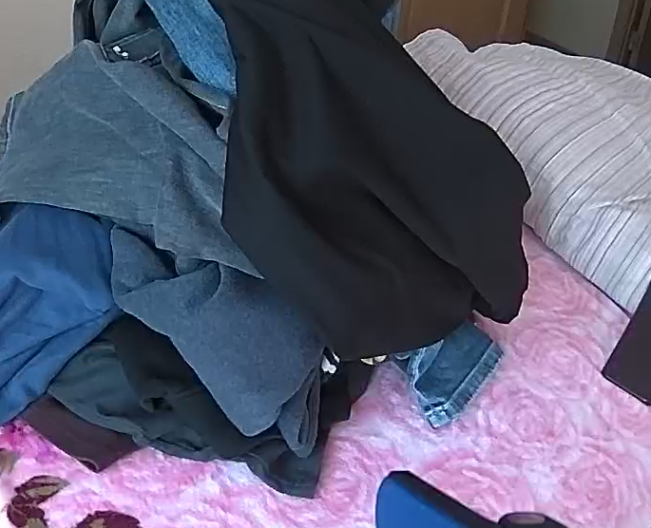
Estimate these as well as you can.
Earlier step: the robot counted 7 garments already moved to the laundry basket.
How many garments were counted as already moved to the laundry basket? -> 7 garments
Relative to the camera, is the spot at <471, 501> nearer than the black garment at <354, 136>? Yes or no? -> no
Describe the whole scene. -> A heap of dark and blue clothes is piled on a pink, rose-patterned cover. A pale striped cushion or pillow lies behind it to the right. Parts of a blue and black object and another dark object show at the edges of the view.
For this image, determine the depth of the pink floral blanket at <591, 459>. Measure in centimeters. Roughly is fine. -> 57 centimeters
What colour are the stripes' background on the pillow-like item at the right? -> Whitish or pale grey
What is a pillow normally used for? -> It is normally used to support the head while resting or sleeping.
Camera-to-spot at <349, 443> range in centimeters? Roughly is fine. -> 54 centimeters
